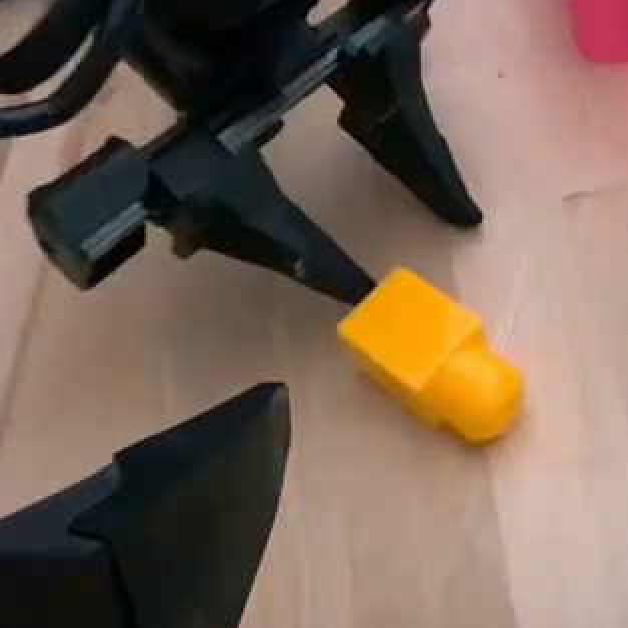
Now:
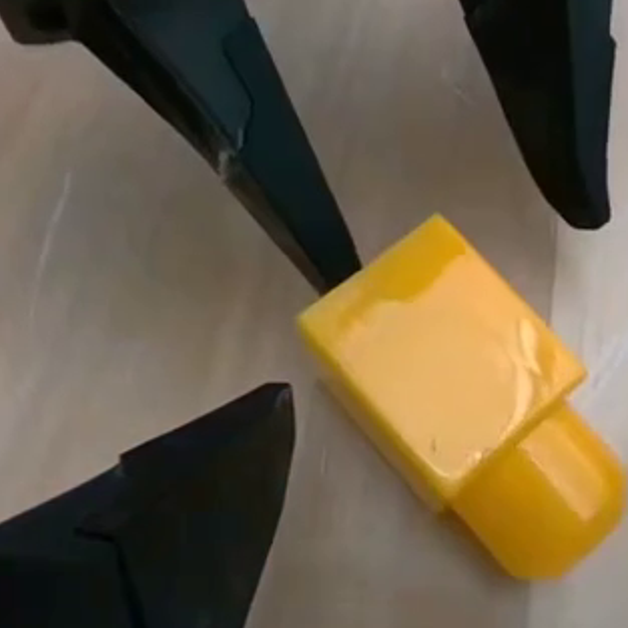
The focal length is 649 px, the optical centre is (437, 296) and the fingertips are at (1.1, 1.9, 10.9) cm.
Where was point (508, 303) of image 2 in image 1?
[440, 298]
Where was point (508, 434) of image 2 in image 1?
[445, 358]
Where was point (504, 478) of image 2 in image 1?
[445, 378]
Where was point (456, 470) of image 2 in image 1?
[421, 381]
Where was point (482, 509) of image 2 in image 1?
[442, 401]
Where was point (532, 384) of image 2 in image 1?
[455, 333]
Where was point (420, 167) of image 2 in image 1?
[375, 250]
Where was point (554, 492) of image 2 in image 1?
[473, 382]
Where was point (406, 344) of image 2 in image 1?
[392, 328]
